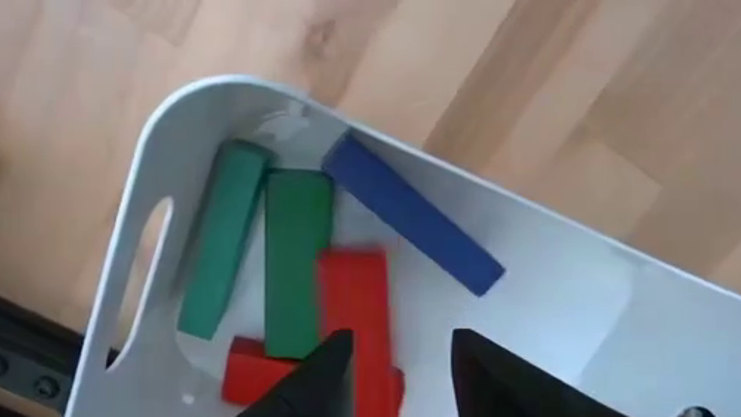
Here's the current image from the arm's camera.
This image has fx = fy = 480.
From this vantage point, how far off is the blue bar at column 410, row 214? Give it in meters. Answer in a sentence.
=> The blue bar at column 410, row 214 sits 0.16 m from the camera.
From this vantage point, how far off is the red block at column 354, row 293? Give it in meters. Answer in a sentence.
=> The red block at column 354, row 293 sits 0.18 m from the camera.
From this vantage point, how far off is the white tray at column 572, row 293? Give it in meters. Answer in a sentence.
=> The white tray at column 572, row 293 sits 0.21 m from the camera.
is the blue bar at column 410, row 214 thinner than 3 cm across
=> yes
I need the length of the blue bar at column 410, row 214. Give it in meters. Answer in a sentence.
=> Measured along its longest side, the blue bar at column 410, row 214 is about 0.07 m.
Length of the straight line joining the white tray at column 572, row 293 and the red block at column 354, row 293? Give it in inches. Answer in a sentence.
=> The distance separating the white tray at column 572, row 293 and the red block at column 354, row 293 is roughly 4 in.
